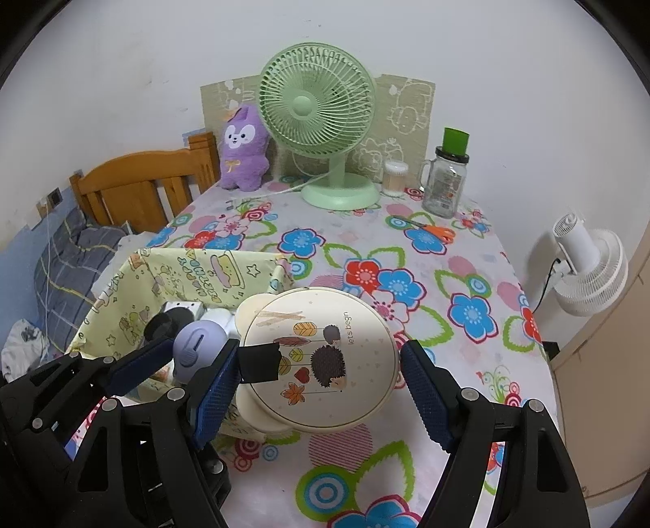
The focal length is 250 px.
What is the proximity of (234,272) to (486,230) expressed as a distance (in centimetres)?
49.9

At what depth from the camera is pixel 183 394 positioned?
0.07 metres

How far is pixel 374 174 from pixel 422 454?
59.8cm

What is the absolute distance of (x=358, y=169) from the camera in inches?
23.26

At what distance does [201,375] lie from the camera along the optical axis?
0.272 ft

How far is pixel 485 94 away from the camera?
14.53 inches

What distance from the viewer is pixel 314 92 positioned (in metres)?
0.30

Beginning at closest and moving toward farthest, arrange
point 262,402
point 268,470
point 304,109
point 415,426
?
point 262,402
point 268,470
point 415,426
point 304,109

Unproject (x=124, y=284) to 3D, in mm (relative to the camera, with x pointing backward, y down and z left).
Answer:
(-222, 8, 227)

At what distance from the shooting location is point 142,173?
0.65 metres

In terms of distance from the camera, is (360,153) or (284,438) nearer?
(284,438)

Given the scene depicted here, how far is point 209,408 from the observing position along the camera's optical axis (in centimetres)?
7.1

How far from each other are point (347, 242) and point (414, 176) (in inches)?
12.54

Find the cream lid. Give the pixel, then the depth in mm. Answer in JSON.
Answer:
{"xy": [320, 358], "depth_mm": 106}

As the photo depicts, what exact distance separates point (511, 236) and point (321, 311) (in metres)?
0.76

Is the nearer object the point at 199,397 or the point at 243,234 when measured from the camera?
the point at 199,397

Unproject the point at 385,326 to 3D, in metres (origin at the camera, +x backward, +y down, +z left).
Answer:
(-0.121, 0.024, -0.031)

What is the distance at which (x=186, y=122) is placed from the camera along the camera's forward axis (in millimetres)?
552
